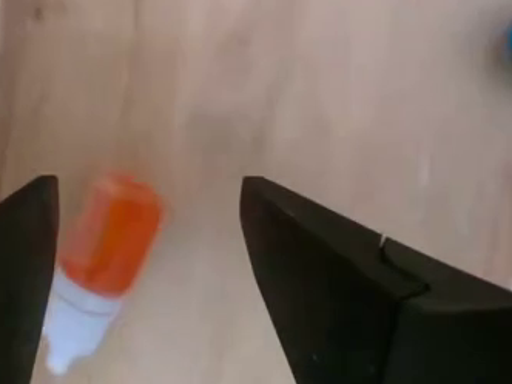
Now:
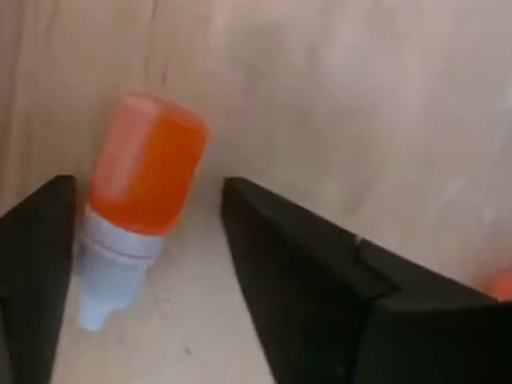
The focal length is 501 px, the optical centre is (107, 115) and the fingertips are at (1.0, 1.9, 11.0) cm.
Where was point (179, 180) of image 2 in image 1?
[137, 250]
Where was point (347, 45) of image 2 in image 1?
[286, 135]
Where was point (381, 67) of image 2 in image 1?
[314, 152]
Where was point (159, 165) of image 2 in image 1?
[123, 235]
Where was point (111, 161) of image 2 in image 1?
[82, 232]
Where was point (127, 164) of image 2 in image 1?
[95, 236]
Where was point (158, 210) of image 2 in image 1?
[118, 276]
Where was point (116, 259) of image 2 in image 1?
[81, 314]
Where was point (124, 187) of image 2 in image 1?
[92, 253]
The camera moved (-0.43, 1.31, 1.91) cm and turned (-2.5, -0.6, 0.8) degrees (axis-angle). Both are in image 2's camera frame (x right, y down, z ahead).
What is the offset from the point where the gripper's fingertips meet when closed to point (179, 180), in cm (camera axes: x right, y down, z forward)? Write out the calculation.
In image 1: (137, 250)
Lens distortion: small
With the camera's turn undone = (137, 250) rotated by (2.5, 0.6, -0.8) degrees = (144, 226)
Shift in y = 226 - 180 = 46 px
Pixels from centre = 226 - 115 = 111 px
Depth = (focal length · move down - pixels from centre · move ahead) / shift = (501 · 1.31 - 111 · 1.91) / 46 = (656.31 - 212.01) / 46 = 444.3 / 46 = 9.7 cm
Right of the camera = (x - centre x) · depth / focal length = (179 - 107) · 9.7 / 501 = 1.4 cm
Down from the camera = (y - centre y) · depth / focal length = (180 - 115) · 9.7 / 501 = 1.3 cm
From the fingertips = (right, down, depth) - fingertips = (1.4, 1.3, 9.7) - (1.0, 1.9, 11.0) = (0.4, -0.6, -1.3) cm
Between the fingers? maybe
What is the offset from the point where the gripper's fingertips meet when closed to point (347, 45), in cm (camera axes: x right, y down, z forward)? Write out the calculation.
In image 1: (286, 135)
Lens distortion: small
With the camera's turn undone = (286, 135) rotated by (2.5, 0.6, -0.8) degrees = (292, 111)
Shift in y = 111 - 45 = 66 px
Pixels from centre = 111 - 115 = -4 px
Depth = (focal length · move down - pixels from centre · move ahead) / shift = (501 · 1.31 - (-4) · 1.91) / 66 = (656.31 - (-7.64)) / 66 = 663.95 / 66 = 10.1 cm
Right of the camera = (x - centre x) · depth / focal length = (347 - 107) · 10.1 / 501 = 4.8 cm
Down from the camera = (y - centre y) · depth / focal length = (45 - 115) · 10.1 / 501 = -1.4 cm
From the fingertips = (right, down, depth) - fingertips = (4.8, -1.4, 10.1) - (1.0, 1.9, 11.0) = (3.8, -3.3, -0.9) cm
Between the fingers? no
